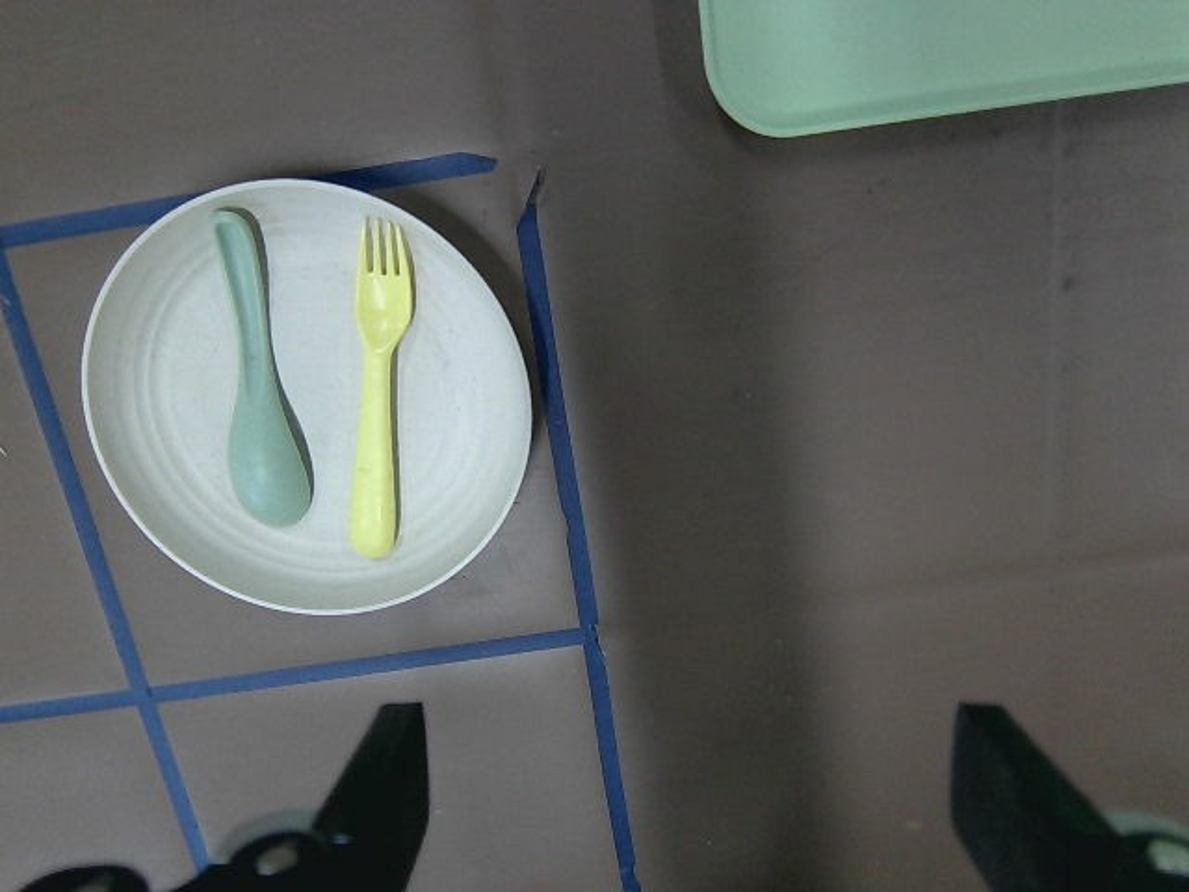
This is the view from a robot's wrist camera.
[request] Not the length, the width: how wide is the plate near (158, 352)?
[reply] 7.9 inches
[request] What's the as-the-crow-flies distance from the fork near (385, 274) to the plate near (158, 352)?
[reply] 4.5 inches
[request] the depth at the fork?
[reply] 15.3 inches
